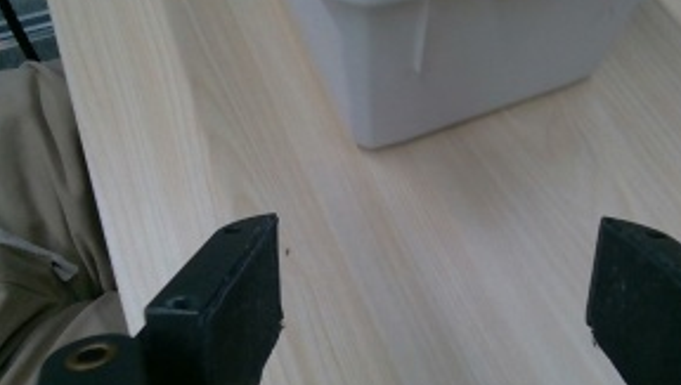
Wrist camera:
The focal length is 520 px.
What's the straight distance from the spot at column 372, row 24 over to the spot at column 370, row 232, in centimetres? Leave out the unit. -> 10.9
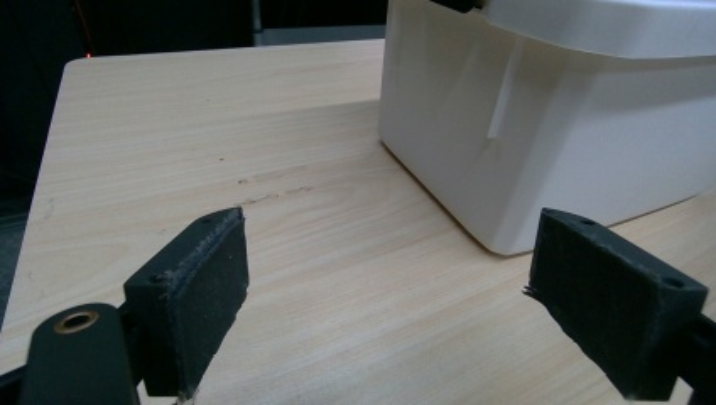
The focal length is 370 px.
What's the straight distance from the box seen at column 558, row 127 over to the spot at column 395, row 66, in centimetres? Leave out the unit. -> 13.8
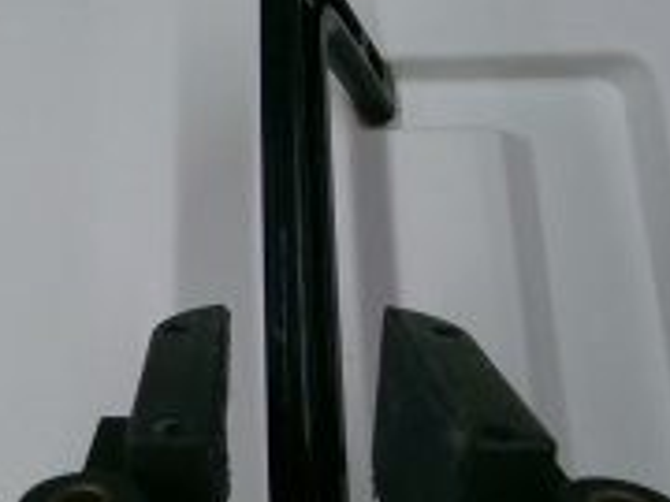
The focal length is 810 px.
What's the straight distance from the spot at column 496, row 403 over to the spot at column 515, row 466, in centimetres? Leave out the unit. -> 0.8
